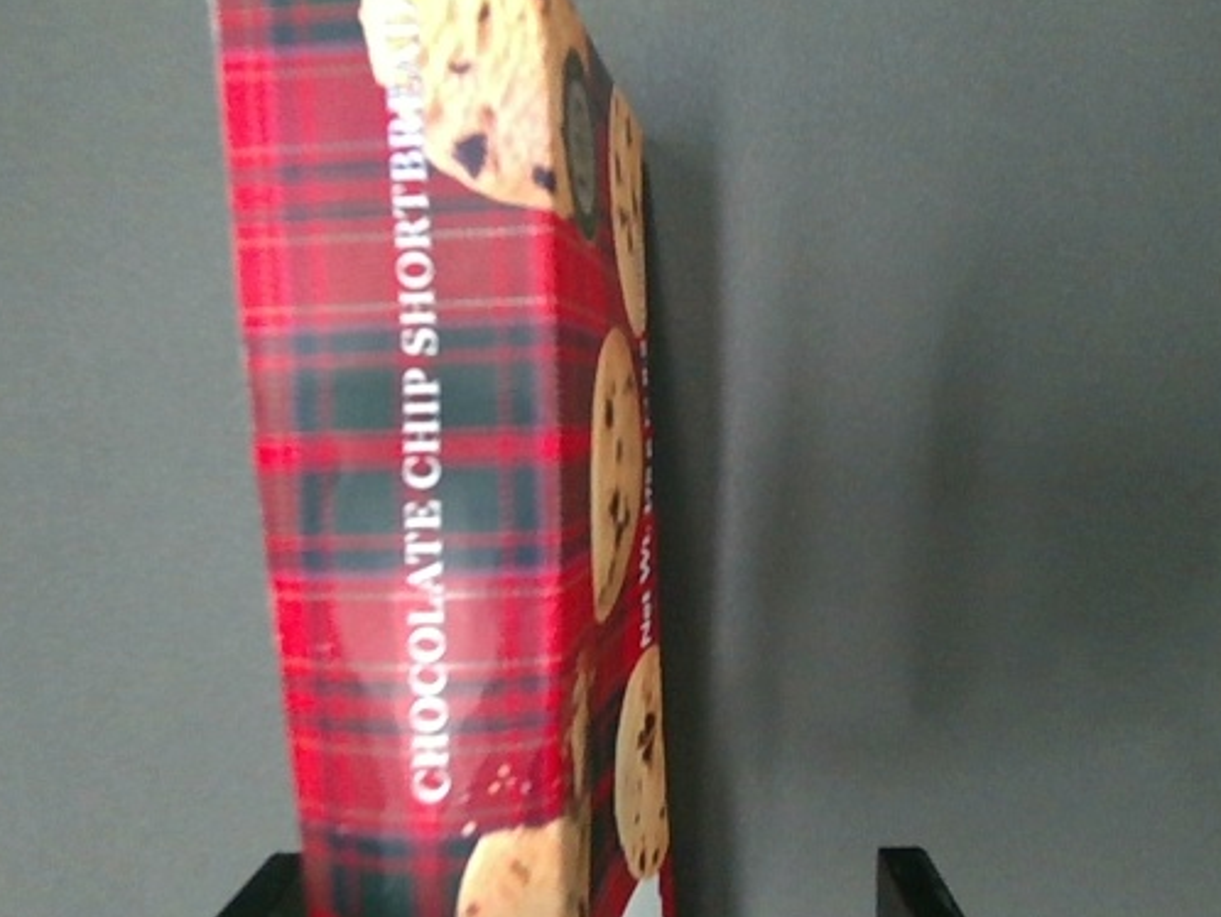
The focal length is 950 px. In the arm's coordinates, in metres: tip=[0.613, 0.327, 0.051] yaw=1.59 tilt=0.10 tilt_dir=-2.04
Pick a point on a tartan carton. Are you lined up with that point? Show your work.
Tartan carton: pixel (435, 143)
Spot straight below the gripper: (591, 851)
Offset right in the picture ≈ -0.009 m
Offset up in the picture ≈ 0.105 m
Picture right, in the arm's axes = (cos(yaw), sin(yaw)) = (cos(1.59), sin(1.59)) = (-0.019, 1.000)
Picture up, in the arm's axes = (-sin(yaw), cos(yaw)) = (-1.000, -0.019)
Move = offset right × picture right + offset up × picture up = -0.009 × (-0.019, 1.000) + 0.105 × (-1.000, -0.019) = (-0.105, -0.011) m
Goal = tip + move = (0.613, 0.327) + (-0.105, -0.011) = (0.508, 0.316) m
Length of the move = √((-0.105)² + (-0.011)²) = 0.106 m
Lined up (within 0.02 m)? 0.106 ≥ 0.02, so no
